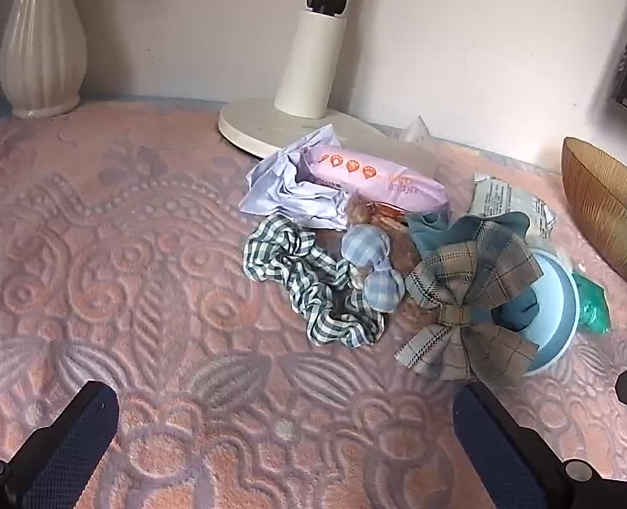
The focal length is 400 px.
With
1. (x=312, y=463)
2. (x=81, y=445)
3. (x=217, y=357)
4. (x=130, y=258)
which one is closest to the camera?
(x=81, y=445)

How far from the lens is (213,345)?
0.167m

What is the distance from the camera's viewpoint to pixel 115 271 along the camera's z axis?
0.593ft

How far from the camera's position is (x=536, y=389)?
19.3cm

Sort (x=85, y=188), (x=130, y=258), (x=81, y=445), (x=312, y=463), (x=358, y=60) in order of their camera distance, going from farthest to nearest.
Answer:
(x=358, y=60)
(x=85, y=188)
(x=130, y=258)
(x=312, y=463)
(x=81, y=445)

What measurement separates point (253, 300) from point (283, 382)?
46 millimetres

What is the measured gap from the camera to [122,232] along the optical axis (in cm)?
20.2

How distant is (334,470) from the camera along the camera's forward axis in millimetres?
138

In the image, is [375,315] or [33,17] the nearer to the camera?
[375,315]

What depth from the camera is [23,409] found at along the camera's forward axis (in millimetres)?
115

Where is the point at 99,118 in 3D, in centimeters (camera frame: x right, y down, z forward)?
(-18.5, -12.2, 30.1)

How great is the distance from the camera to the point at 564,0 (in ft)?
1.193

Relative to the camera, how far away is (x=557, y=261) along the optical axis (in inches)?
6.96

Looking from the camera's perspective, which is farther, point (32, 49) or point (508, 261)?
point (32, 49)

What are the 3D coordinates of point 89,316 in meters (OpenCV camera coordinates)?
(-0.099, 0.027, 0.157)

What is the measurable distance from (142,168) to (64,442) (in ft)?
0.710

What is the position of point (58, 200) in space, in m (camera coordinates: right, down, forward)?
(-0.152, -0.034, 0.205)

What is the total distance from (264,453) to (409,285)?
0.331 ft

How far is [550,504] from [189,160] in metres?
0.278

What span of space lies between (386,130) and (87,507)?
441 mm

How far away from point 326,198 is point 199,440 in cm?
14.1

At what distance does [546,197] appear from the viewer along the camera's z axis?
0.405 metres

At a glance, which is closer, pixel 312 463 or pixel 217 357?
pixel 312 463
